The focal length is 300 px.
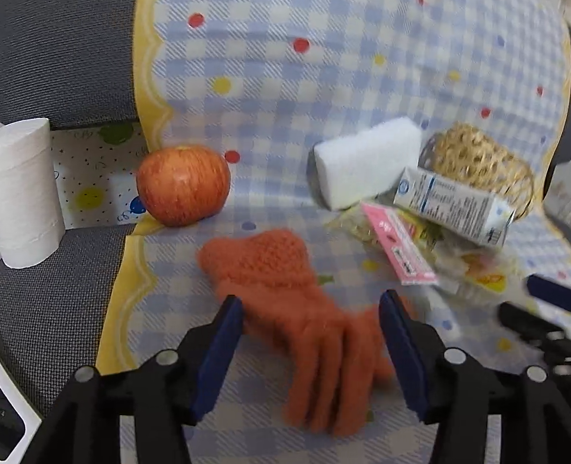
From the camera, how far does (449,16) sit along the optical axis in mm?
207

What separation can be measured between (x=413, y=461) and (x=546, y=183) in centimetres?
53.6

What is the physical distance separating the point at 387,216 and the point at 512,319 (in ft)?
0.446

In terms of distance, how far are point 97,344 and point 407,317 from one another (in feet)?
0.585

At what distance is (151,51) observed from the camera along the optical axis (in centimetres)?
17.5

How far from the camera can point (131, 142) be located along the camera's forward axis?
35.8 centimetres

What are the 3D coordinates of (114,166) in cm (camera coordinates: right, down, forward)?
(-24.9, -9.3, 36.8)

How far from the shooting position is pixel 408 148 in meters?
0.261

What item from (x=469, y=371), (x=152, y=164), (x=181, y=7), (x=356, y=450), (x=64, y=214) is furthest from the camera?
(x=64, y=214)

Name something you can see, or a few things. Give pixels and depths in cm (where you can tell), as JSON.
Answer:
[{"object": "white paper roll", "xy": [19, 193]}, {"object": "red apple", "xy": [183, 184], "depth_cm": 21.6}, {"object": "white foam block", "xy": [367, 162], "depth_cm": 25.5}, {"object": "orange knitted glove", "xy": [307, 318]}]

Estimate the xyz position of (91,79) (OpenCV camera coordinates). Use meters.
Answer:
(-0.155, -0.117, 0.171)

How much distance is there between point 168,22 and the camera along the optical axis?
0.165m

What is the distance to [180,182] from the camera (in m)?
0.215

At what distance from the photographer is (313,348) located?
11.9 centimetres

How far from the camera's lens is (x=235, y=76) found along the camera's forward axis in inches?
8.15

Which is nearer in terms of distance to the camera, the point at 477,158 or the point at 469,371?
the point at 469,371

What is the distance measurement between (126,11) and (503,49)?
1.279 feet

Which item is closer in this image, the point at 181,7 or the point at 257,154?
the point at 181,7
